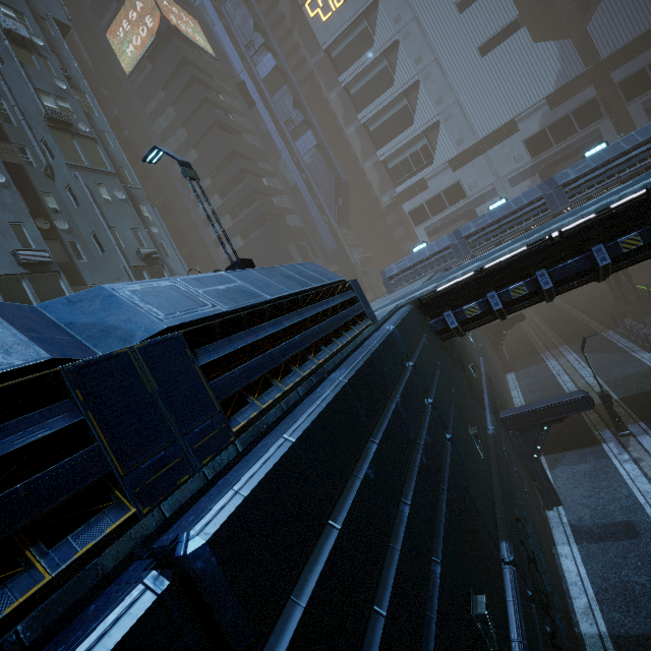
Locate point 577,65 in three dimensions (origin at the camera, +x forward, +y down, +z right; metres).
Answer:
(37.19, -29.69, 28.76)

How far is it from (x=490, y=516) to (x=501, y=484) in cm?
204

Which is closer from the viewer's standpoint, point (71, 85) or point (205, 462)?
point (205, 462)

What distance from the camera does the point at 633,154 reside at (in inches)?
721

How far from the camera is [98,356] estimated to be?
240 cm

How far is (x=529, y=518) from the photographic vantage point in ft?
36.0

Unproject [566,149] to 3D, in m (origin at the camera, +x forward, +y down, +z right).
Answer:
(39.19, -21.25, 28.96)

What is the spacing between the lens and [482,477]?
9039mm

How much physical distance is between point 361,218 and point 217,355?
6556 centimetres

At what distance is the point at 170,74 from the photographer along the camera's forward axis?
38.8 meters

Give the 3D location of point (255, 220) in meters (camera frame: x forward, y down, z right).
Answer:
(38.84, -12.56, -8.31)

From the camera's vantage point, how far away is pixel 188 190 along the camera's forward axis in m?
41.5

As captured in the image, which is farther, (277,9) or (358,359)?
(277,9)

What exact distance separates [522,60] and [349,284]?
49.6 m

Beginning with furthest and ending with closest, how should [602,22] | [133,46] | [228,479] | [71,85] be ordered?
[133,46] → [602,22] → [71,85] → [228,479]

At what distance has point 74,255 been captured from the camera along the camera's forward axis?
18250mm

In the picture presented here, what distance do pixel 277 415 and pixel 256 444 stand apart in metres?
0.47

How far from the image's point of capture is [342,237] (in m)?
46.5

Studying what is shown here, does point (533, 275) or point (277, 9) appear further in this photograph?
point (277, 9)

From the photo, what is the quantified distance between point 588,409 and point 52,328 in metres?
17.6

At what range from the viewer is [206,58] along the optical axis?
140ft

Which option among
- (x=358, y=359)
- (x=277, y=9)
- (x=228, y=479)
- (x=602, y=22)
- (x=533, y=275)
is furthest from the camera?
(x=277, y=9)

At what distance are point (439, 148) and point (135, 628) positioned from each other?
172 ft
